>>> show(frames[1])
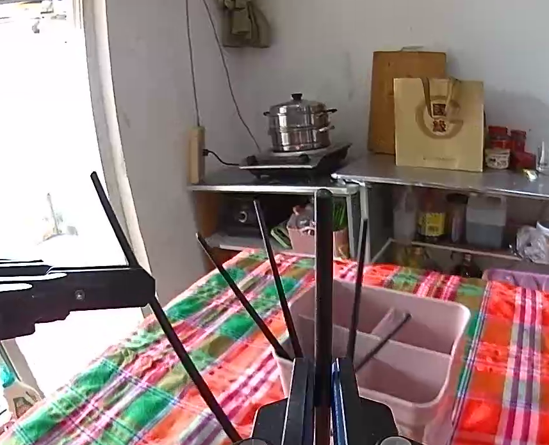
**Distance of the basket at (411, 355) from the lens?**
28.2 centimetres

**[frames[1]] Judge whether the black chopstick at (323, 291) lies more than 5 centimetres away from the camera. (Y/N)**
Y

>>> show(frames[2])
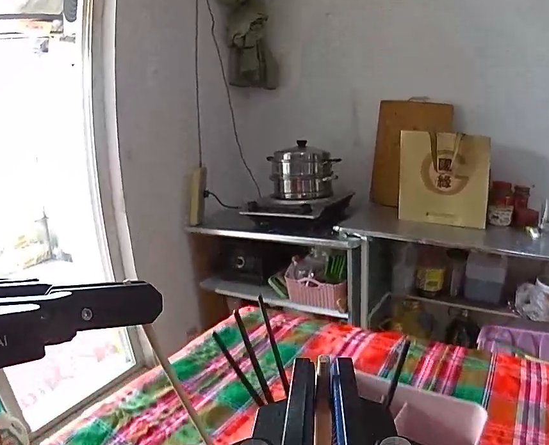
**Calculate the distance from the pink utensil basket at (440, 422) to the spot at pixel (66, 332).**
29.1 centimetres

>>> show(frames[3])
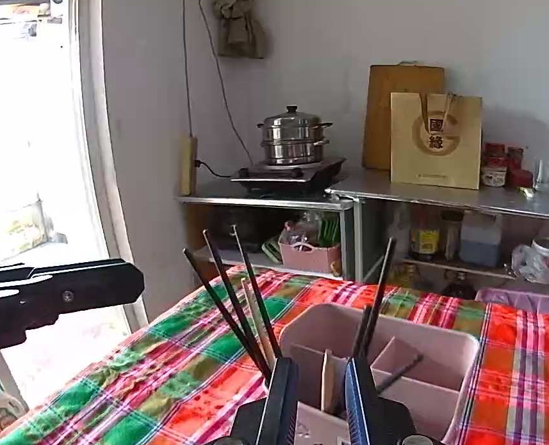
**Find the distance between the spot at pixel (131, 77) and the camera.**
132.3 centimetres

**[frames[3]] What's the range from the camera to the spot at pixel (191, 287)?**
170.4 centimetres

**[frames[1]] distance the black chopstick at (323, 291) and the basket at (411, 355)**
21.8 centimetres

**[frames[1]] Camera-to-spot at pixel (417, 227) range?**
151.8 centimetres

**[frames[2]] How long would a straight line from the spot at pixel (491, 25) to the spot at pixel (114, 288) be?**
162.8 centimetres

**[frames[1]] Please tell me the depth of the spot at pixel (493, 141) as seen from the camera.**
129.8 centimetres

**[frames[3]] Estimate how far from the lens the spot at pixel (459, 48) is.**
131.4 centimetres

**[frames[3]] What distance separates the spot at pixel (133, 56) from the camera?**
131.3 centimetres

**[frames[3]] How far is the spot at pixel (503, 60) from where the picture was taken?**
123.3 centimetres

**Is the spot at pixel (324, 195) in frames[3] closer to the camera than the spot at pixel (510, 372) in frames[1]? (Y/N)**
N

